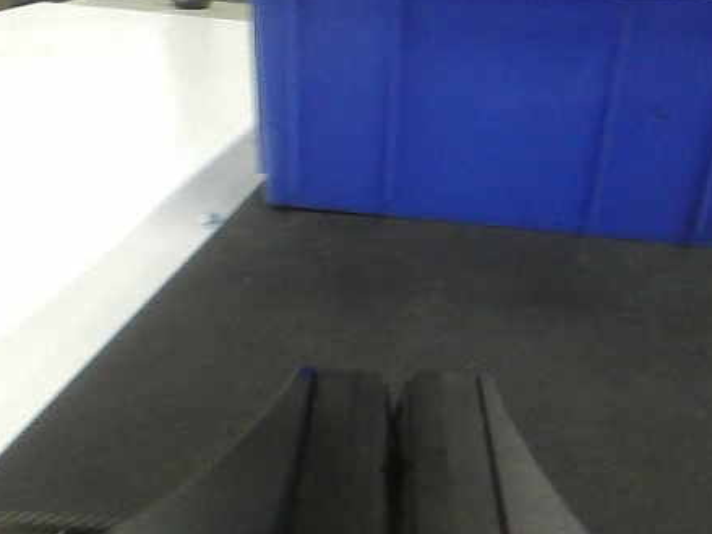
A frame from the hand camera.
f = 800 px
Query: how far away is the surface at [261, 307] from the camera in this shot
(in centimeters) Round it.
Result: 43 centimeters
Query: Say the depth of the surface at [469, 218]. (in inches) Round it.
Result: 21 inches
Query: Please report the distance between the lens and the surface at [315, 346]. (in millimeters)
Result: 395 millimeters
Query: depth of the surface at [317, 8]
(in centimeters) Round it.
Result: 48 centimeters
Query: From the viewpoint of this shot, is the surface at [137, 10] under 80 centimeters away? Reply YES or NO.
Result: NO
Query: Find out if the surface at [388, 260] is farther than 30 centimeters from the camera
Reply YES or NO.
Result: YES
